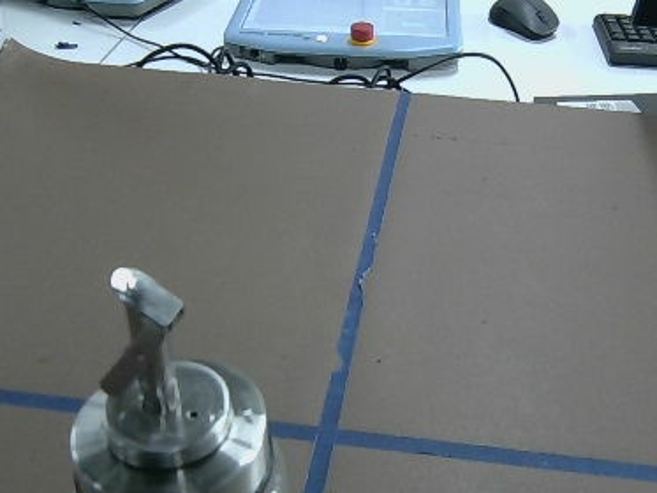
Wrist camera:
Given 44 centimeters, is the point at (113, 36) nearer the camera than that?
No
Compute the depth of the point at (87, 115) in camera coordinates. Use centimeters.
69.6
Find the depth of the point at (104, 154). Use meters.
0.647
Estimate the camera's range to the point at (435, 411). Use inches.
17.2
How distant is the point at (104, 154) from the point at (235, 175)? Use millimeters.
106
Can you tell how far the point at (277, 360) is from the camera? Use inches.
18.4
